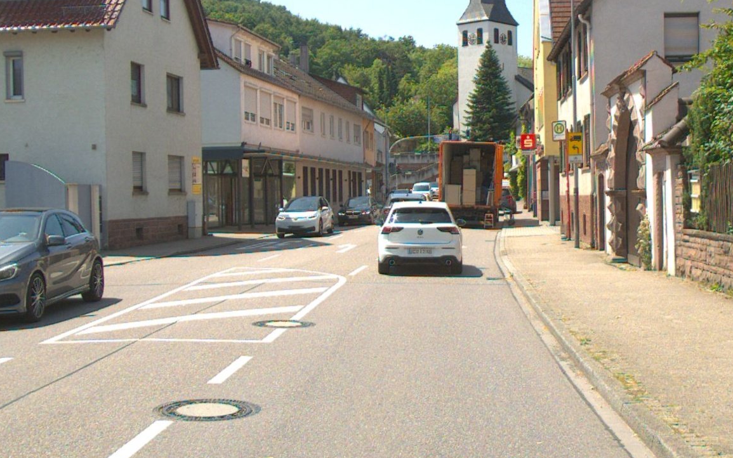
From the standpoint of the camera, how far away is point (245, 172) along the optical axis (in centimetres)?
4807

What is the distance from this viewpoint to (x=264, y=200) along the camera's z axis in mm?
54141

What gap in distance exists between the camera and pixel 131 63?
1380 inches

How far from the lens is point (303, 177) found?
58.2 metres

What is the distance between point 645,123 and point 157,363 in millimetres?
13685

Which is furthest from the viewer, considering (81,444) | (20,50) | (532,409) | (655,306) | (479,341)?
(20,50)

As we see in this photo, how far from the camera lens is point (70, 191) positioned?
31.1 m

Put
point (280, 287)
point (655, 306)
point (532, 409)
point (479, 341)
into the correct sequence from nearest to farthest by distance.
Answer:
point (532, 409)
point (479, 341)
point (655, 306)
point (280, 287)

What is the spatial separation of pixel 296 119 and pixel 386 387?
48.2 m

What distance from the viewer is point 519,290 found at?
17234 millimetres

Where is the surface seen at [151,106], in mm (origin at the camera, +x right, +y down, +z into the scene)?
(-7610, -4165, 36830)

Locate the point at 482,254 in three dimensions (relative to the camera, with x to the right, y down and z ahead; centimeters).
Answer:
(322, 68, 2838)

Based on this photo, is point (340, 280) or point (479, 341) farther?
point (340, 280)

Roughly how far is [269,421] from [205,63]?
119ft

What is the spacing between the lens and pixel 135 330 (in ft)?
40.4

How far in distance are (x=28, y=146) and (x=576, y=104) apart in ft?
57.9

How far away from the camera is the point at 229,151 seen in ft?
153

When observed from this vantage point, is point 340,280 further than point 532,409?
Yes

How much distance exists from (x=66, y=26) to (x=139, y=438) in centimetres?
2820

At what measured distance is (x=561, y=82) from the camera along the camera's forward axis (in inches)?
1492

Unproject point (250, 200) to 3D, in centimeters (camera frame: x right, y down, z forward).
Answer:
(-604, -143, 5416)

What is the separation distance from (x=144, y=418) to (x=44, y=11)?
28.8 metres

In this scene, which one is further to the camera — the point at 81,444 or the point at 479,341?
the point at 479,341
